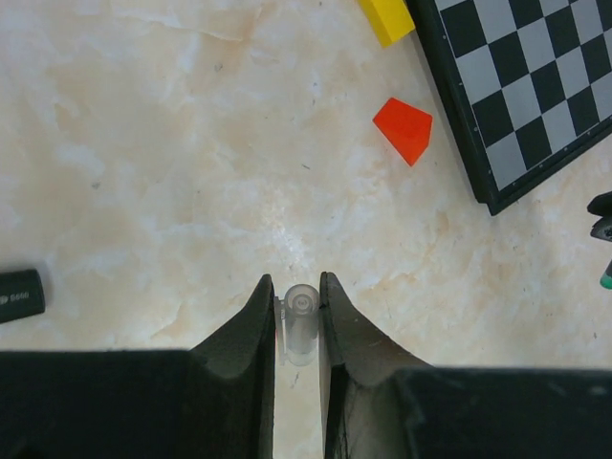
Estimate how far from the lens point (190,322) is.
Roughly 252 millimeters
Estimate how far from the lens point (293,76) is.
Roughly 272 millimeters
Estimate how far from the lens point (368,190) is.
Roughly 301 millimeters
